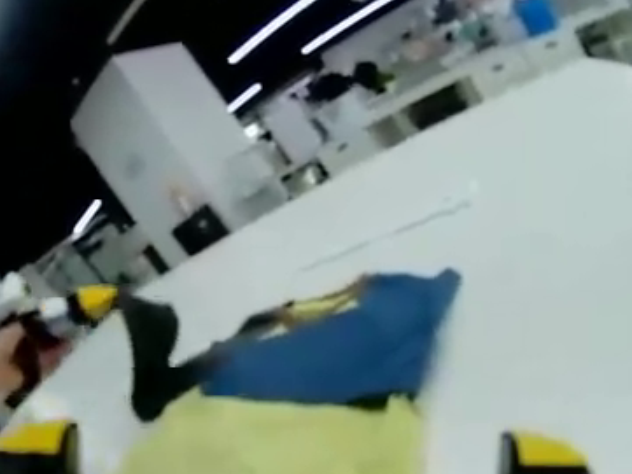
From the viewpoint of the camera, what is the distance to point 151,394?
0.445 metres

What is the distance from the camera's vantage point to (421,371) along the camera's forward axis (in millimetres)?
242

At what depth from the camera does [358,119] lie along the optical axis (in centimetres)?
251.3

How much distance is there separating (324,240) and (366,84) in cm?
525.9

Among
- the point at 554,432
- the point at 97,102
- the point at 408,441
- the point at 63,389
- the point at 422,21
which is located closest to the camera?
the point at 554,432

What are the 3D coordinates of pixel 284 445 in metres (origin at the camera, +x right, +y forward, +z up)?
(-0.022, 0.254, -0.163)

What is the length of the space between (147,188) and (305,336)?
309.4cm

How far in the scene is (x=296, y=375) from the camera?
33.4cm

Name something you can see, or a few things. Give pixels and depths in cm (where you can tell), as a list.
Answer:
- dark sleeve [146, 352]
- blue panel [352, 331]: 35.0 cm

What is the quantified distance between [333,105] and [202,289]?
195.3 centimetres

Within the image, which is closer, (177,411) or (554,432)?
(554,432)

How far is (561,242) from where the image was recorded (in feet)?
0.902

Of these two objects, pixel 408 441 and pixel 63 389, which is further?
pixel 63 389

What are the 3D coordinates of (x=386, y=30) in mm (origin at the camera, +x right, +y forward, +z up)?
(1333, 5841, 3751)

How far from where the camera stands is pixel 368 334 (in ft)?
1.080

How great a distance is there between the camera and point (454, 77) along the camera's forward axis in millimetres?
2188

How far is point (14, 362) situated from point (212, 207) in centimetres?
269.6

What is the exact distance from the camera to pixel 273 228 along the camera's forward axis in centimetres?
105.8
